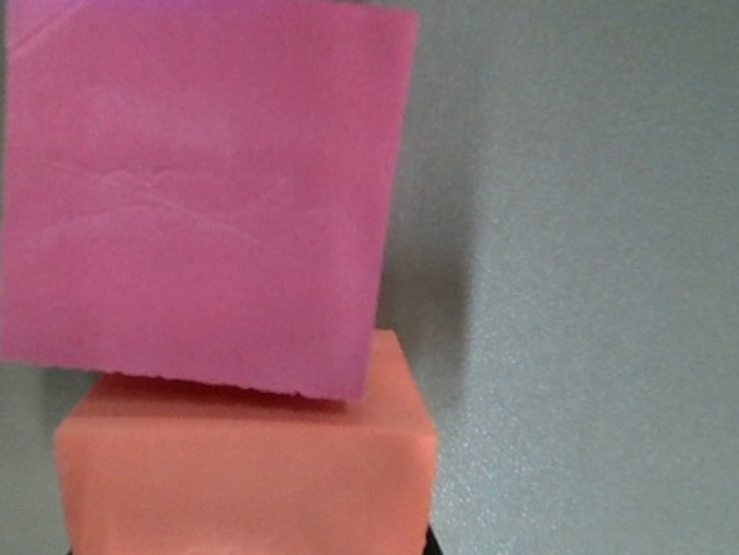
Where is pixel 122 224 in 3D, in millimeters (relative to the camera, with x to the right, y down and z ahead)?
(-37, -8, 104)

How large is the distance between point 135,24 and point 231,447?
0.208 ft

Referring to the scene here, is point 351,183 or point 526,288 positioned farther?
point 526,288

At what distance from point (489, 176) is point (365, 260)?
6.7cm

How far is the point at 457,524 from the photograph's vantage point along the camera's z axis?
0.597ft

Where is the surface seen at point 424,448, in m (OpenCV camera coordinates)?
(0.008, 0.026, 0.111)

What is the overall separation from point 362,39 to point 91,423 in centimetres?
6.9

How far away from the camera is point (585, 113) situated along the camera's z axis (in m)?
0.164

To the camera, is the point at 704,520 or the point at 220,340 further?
the point at 704,520

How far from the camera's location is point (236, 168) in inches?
4.07

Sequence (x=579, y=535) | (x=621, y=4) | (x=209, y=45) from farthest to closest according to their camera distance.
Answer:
1. (x=579, y=535)
2. (x=621, y=4)
3. (x=209, y=45)

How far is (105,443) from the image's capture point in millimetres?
105

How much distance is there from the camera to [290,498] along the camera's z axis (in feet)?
0.358

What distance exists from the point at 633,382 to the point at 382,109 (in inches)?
4.26

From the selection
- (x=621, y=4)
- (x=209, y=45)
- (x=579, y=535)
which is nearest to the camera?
(x=209, y=45)

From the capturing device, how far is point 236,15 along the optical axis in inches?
3.89

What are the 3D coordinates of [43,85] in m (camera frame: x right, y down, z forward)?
(-0.047, -0.028, 0.099)

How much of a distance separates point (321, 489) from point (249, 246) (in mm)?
39

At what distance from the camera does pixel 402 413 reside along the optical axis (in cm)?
11.6

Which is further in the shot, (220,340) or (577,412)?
(577,412)

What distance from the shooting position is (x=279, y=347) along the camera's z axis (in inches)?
4.31

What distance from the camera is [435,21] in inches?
6.23
